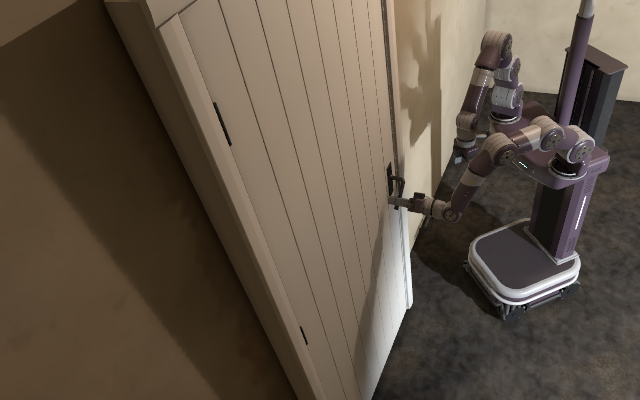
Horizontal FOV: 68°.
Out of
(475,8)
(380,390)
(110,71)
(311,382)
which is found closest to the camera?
(110,71)

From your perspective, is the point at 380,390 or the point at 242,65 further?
the point at 380,390

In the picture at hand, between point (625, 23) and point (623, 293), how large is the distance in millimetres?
1816

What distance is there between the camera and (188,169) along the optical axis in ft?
3.077

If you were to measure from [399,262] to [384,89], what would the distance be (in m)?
0.923

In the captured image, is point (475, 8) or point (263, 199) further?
point (475, 8)

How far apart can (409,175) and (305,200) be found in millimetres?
1349

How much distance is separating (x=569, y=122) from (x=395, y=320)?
3.902ft

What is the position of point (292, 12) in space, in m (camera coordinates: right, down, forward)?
(-0.057, -0.387, 0.986)

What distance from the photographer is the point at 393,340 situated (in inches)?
94.83

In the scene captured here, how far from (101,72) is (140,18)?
4.16 inches

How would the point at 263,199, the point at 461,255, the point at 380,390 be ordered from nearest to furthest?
the point at 263,199, the point at 380,390, the point at 461,255

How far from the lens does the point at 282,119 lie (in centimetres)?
103.4

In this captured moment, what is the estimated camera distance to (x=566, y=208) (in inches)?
81.83

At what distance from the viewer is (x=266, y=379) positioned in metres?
1.447

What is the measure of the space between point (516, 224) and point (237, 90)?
6.722ft

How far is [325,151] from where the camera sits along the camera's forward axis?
1.259m

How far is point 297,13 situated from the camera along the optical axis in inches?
39.52

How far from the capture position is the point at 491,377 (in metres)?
2.221

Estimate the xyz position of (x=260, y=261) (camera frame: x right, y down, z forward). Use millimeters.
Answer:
(-129, 134, 1037)

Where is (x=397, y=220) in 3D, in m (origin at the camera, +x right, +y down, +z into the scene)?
(0.329, 0.087, 2.029)

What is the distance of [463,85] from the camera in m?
3.249

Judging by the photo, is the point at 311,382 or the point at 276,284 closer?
the point at 276,284
